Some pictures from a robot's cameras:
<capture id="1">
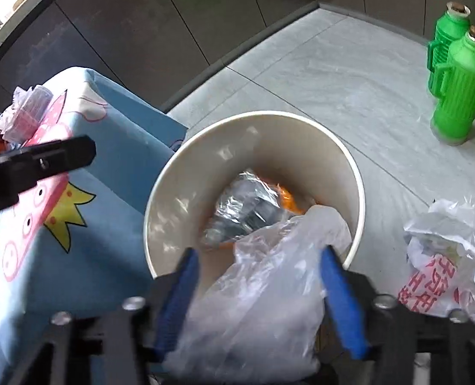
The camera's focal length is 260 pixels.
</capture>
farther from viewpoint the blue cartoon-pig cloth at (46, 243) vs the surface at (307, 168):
the surface at (307, 168)
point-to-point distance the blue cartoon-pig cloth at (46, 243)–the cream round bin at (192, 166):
166 millimetres
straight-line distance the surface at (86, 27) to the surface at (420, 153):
1155 millimetres
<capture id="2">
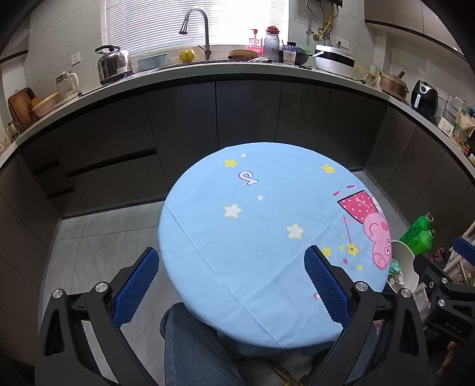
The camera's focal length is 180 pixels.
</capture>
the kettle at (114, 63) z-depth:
679 millimetres
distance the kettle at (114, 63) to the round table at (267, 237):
1219 millimetres
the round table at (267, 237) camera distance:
342 millimetres
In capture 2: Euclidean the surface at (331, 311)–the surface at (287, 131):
1070 millimetres
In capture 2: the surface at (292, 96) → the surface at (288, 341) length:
1020 millimetres
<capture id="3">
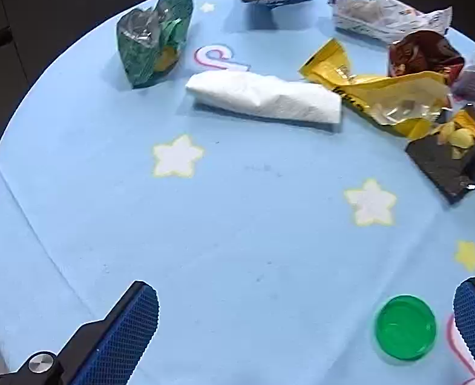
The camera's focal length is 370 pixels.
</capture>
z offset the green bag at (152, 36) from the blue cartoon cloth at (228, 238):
51 millimetres
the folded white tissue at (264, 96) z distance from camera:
273 millimetres
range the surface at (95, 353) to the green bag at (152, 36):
254 millimetres
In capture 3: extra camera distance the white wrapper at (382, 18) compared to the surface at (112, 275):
128 millimetres
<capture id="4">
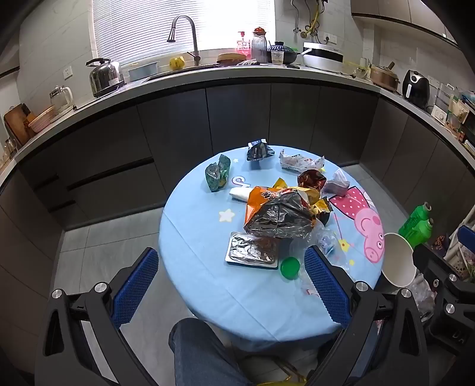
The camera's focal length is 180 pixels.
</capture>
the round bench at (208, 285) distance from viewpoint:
300 millimetres
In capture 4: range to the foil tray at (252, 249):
340 millimetres
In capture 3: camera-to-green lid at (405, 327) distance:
185 millimetres
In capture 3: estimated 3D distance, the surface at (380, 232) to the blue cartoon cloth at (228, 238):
97 millimetres
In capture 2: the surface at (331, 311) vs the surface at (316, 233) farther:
the surface at (316, 233)
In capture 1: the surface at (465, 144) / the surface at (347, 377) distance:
732 millimetres
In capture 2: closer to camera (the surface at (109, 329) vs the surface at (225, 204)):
the surface at (109, 329)
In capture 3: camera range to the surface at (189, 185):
243 millimetres
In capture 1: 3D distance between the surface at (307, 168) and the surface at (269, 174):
52 millimetres
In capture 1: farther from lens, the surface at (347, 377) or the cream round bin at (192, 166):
the surface at (347, 377)
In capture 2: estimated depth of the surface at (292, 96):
834 millimetres
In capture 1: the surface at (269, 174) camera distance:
320 millimetres
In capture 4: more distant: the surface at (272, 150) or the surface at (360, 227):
the surface at (272, 150)
